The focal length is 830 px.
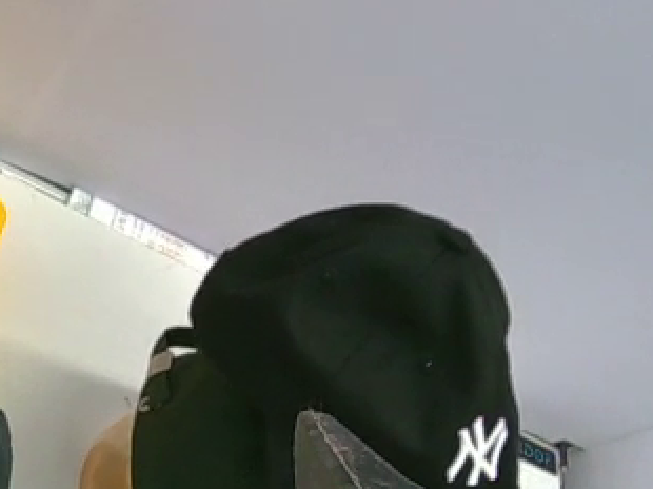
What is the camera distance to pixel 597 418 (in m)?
1.059

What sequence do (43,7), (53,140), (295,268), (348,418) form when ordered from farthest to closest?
(53,140) → (43,7) → (295,268) → (348,418)

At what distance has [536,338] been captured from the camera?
941mm

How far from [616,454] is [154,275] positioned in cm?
64.8

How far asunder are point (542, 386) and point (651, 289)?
208 millimetres

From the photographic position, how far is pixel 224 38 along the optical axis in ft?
2.161

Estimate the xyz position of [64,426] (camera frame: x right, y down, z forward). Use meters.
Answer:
(-0.218, 0.152, 0.658)

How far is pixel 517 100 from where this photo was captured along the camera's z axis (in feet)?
2.272

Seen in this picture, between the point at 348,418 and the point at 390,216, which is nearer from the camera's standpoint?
the point at 348,418

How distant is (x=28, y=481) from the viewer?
2.017ft

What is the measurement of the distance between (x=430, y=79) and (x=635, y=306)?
0.358 meters

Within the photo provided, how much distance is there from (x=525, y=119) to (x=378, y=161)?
0.123 meters

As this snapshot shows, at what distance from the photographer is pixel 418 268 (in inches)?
16.20

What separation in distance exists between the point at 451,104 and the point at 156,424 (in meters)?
0.351

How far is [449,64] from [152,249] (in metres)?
0.331

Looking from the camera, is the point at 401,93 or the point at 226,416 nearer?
the point at 226,416

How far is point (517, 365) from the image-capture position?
986 mm

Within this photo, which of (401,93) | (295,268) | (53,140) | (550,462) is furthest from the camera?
(550,462)

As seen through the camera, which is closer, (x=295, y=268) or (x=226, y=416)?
(x=295, y=268)

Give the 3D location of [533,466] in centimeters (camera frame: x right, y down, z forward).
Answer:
(25.2, 27.5, 105.0)

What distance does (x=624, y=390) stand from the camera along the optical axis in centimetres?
100.6

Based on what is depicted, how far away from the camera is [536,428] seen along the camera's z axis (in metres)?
1.098

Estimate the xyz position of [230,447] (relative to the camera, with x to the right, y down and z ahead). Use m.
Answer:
(-0.059, 0.126, 0.503)
